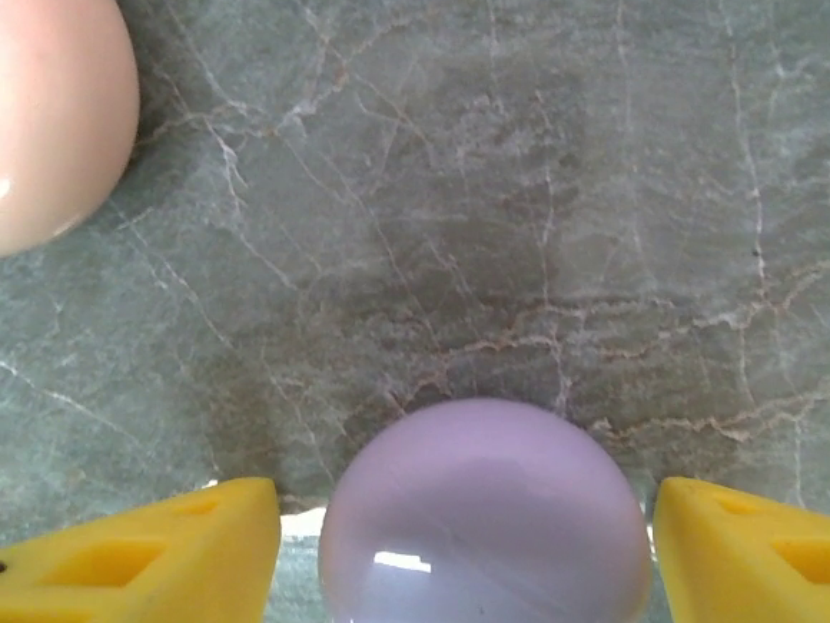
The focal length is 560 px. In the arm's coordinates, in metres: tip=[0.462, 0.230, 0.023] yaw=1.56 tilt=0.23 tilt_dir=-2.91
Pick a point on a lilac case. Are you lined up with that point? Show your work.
Lilac case: at (480, 519)
Going straight down, the gripper lands at: (465, 502)
Error right in the image ≈ 0.003 m
Error up in the image ≈ 0.010 m, after correcting for the viewing angle (in raw pixels, the point is below the landing spot)
Image right, in the arm's axes = (cos(yaw), sin(yaw)) = (cos(1.56), sin(1.56)) = (0.011, 1.000)
Image up, in the arm's axes = (-sin(yaw), cos(yaw)) = (-1.000, 0.011)
Move = error right × image right + error up × image up = 0.003 × (0.011, 1.000) + 0.010 × (-1.000, 0.011) = (-0.010, 0.003) m
Target = tip + move = (0.462, 0.230) + (-0.010, 0.003) = (0.452, 0.233) m
Distance to move = √((-0.010)² + 0.003²) = 0.010 m
Lined up (within 0.02 m)? 0.010 < 0.02, so yes
